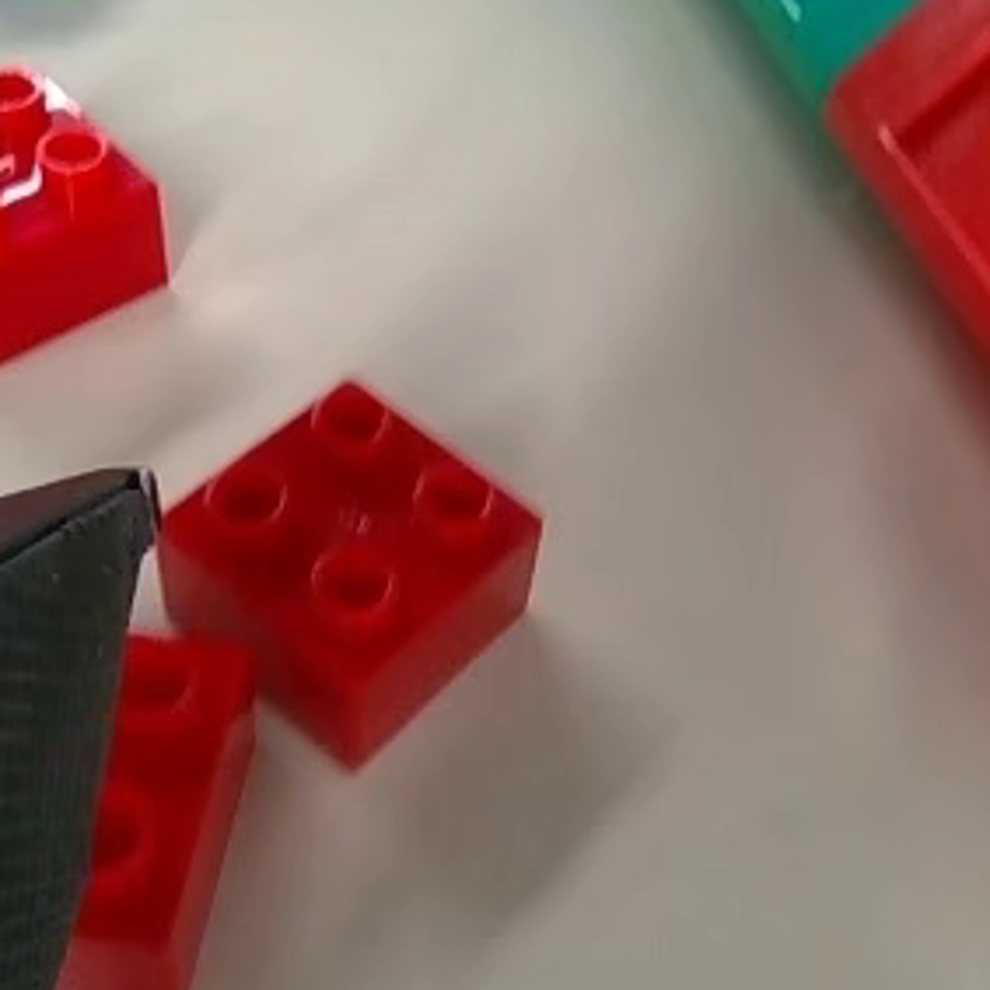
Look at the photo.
Question: How much distance separates the camera from the red block at 369,564? (in cm) Answer in JSON.
Answer: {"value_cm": 14.5}

Question: Does the red block at 369,564 measure wider than 7 cm across? Answer in JSON.
Answer: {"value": false}

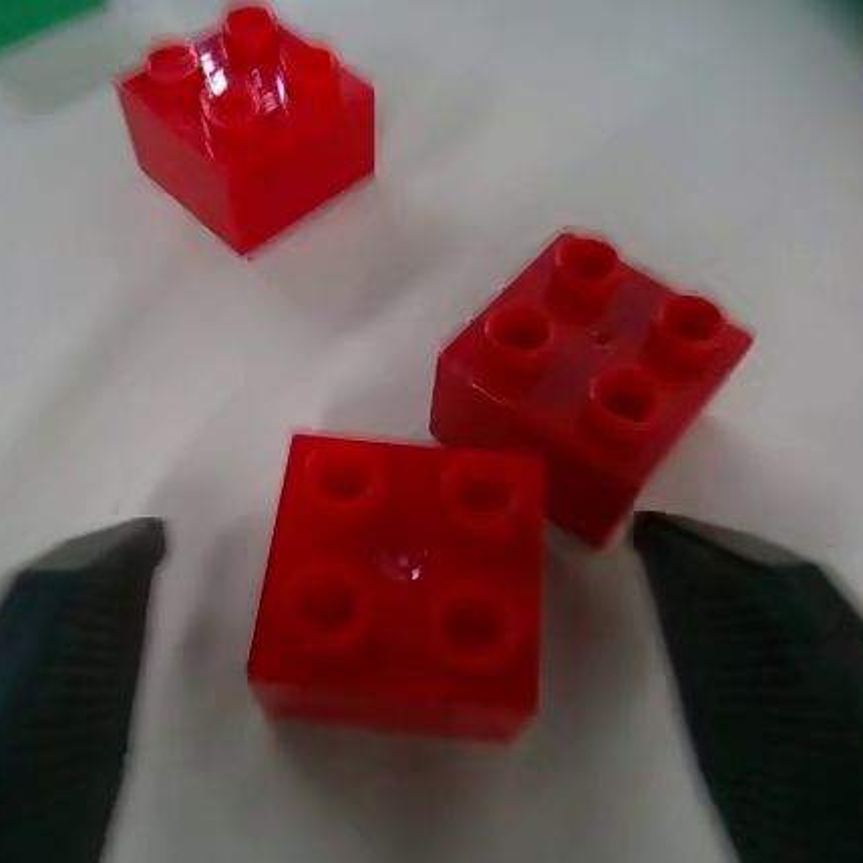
Question: How much distance separates the camera from the red block at 401,598? (in cm) Answer in JSON.
Answer: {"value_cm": 8.7}

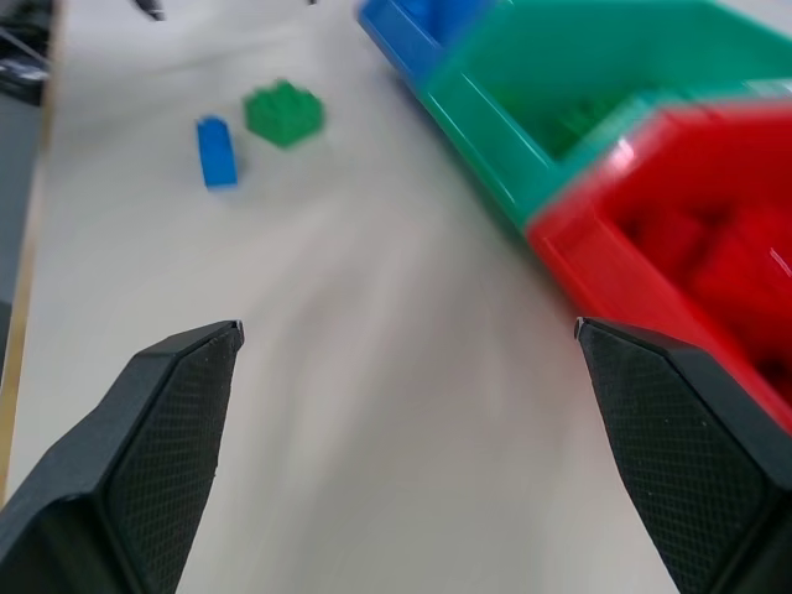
Question: How much distance separates the camera from the small blue block at 215,147? (in cm) Answer in JSON.
Answer: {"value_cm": 23.6}

